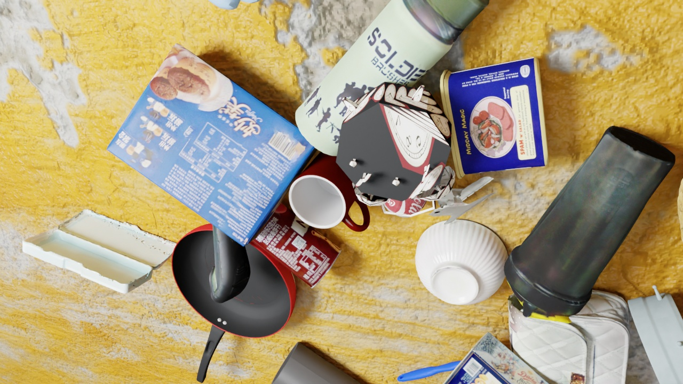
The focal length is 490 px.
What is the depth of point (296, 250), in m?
0.647
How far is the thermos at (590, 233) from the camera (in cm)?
52.2
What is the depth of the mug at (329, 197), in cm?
60.9
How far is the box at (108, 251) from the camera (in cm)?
78.5
